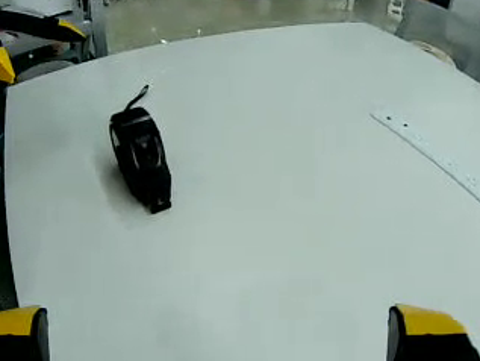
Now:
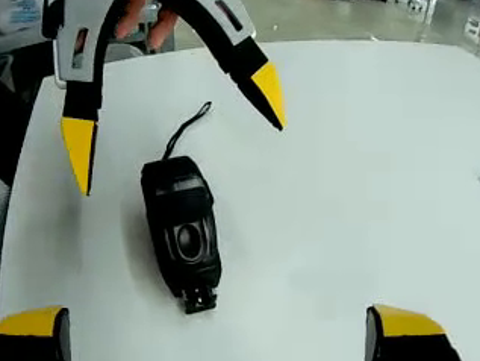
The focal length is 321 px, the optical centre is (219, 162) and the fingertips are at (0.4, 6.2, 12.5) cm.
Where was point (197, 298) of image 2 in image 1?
[158, 199]
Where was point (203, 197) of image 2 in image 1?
[153, 126]
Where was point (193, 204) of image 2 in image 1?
[147, 128]
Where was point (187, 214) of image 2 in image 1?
[144, 133]
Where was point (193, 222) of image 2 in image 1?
[149, 135]
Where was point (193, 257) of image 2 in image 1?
[153, 162]
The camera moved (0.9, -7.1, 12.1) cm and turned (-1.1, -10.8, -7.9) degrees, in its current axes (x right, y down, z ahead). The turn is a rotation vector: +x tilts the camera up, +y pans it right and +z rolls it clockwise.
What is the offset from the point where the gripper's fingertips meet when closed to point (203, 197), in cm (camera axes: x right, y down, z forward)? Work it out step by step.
Match in image 1: (153, 126)
Lens distortion: small
With the camera's turn undone = (153, 126) rotated by (1.1, 10.8, 7.9) degrees = (220, 116)
Parallax in y = 116 - 197 = -81 px
Pixels from centre = 116 - 162 = -46 px
Depth = (focal length × move down - pixels from centre × move ahead) / parallax = (321 × (-7.1) - (-46) × 12.1) / (-81) = (-2279.1 - (-556.6)) / (-81) = -1722.5 / (-81) = 21.3 cm
Right of the camera = (x - centre x) × depth / focal length = (203 - 219) × 21.3 / 321 = -1.1 cm
Down from the camera = (y - centre y) × depth / focal length = (197 - 162) × 21.3 / 321 = 2.3 cm
From the fingertips = (right, down, depth) - fingertips = (-1.1, 2.3, 21.3) - (0.4, 6.2, 12.5) = (-1.5, -3.9, 8.8) cm
Between the fingers? no
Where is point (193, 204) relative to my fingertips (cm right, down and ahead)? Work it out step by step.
Match in image 1: (147, 128)
Lens distortion: small
With the camera's turn undone = (147, 128) rotated by (1.1, 10.8, 7.9) degrees = (214, 117)
Parallax in y = 117 - 204 = -87 px
Pixels from centre = 117 - 162 = -45 px
Depth = (focal length × move down - pixels from centre × move ahead) / parallax = (321 × (-7.1) - (-45) × 12.1) / (-87) = (-2279.1 - (-544.5)) / (-87) = -1734.6 / (-87) = 19.9 cm
Right of the camera = (x - centre x) × depth / focal length = (193 - 219) × 19.9 / 321 = -1.6 cm
Down from the camera = (y - centre y) × depth / focal length = (204 - 162) × 19.9 / 321 = 2.6 cm
From the fingertips = (right, down, depth) - fingertips = (-1.6, 2.6, 19.9) - (0.4, 6.2, 12.5) = (-2.0, -3.6, 7.4) cm
Between the fingers? no
